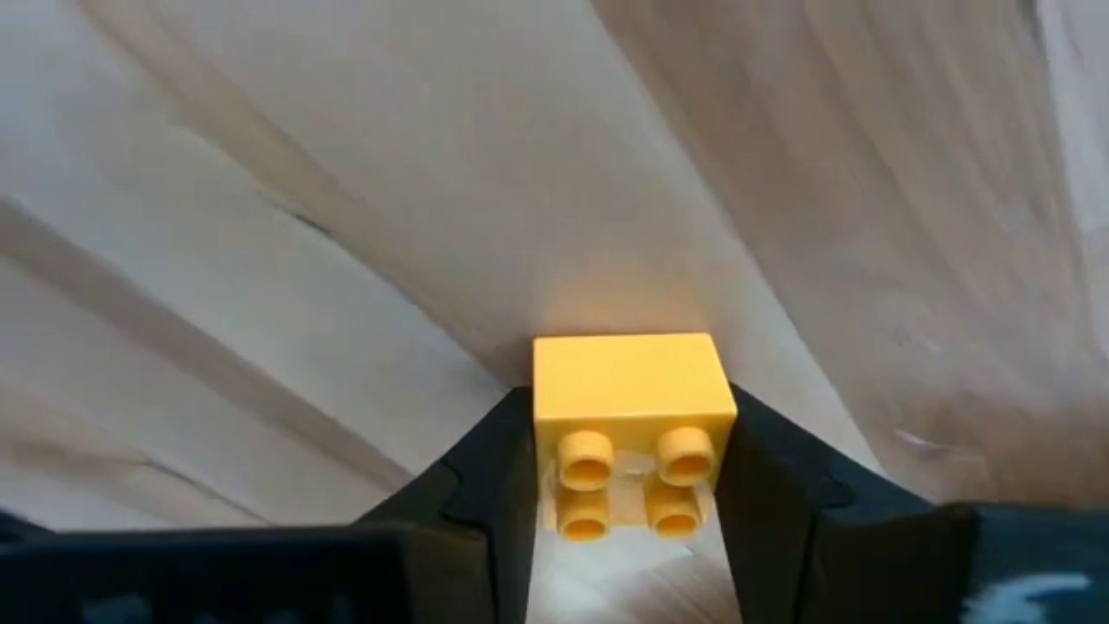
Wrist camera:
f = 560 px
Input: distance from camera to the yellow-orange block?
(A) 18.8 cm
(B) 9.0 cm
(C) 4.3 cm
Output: (B) 9.0 cm
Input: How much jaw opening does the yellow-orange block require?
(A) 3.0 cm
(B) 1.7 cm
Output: (A) 3.0 cm
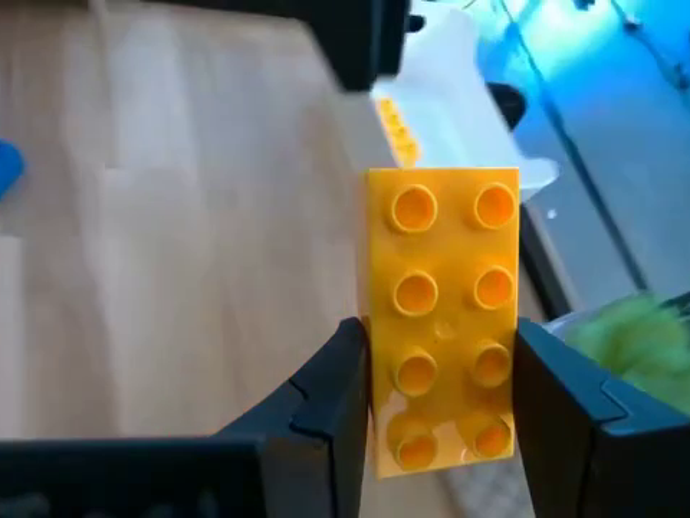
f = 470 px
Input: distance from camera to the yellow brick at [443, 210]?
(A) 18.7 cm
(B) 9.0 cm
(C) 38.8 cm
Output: (B) 9.0 cm
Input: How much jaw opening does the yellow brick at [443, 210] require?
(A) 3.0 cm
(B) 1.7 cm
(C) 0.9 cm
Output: (A) 3.0 cm
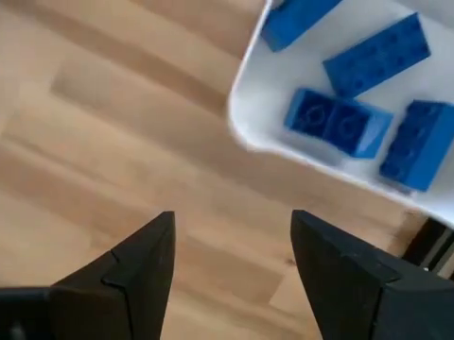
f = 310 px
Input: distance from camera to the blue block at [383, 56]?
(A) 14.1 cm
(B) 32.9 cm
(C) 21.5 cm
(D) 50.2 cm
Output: (C) 21.5 cm
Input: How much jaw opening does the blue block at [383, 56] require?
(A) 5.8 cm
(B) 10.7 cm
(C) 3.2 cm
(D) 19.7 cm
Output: (C) 3.2 cm
